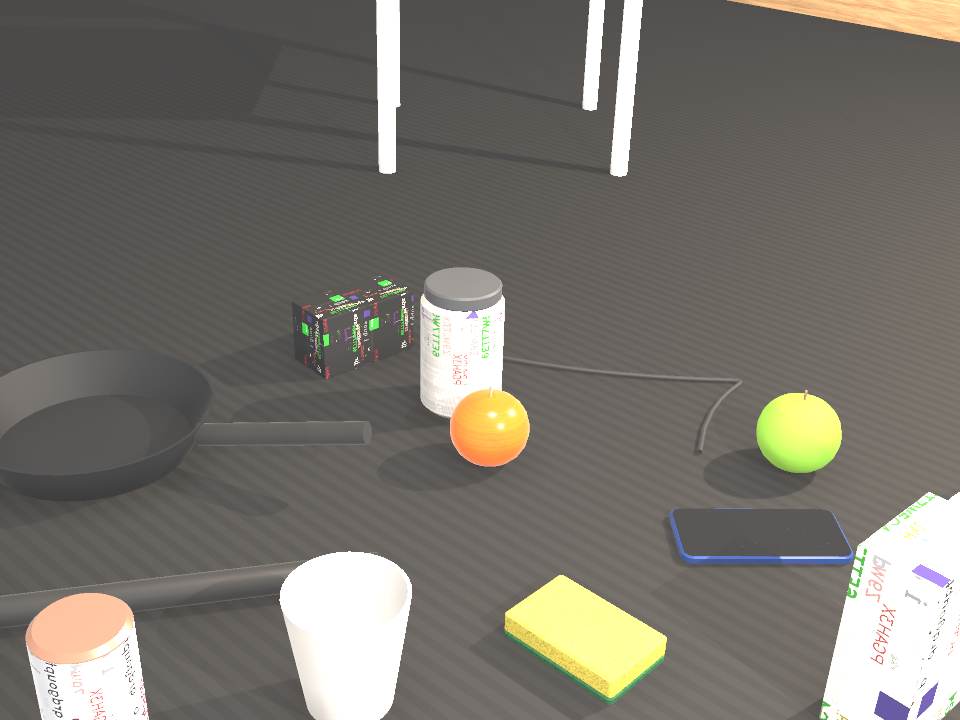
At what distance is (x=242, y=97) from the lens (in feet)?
7.346

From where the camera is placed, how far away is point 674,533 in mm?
1032

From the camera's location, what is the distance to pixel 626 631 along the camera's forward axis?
0.887 meters

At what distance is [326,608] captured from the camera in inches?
33.59

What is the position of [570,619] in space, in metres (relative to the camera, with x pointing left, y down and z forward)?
(-0.070, 0.202, 0.897)

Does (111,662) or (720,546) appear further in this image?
(720,546)

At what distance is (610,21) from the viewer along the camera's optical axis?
2.938m

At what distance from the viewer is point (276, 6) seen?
2990 mm

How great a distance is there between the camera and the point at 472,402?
1.101 m

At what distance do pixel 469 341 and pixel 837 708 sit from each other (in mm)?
499

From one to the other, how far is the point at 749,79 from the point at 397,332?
1445mm

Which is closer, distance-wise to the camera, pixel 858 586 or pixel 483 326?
pixel 858 586

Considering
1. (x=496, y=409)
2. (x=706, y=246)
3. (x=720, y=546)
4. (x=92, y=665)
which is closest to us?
(x=92, y=665)

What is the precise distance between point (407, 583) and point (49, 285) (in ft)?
2.801

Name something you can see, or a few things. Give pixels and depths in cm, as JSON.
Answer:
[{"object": "box", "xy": [353, 325], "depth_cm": 126.7}, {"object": "sponge", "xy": [585, 638], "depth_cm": 87.9}]

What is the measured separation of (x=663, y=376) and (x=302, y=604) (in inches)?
22.97

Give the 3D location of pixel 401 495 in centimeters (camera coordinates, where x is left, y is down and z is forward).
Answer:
(7.3, 12.7, 108.0)

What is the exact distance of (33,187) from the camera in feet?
5.817
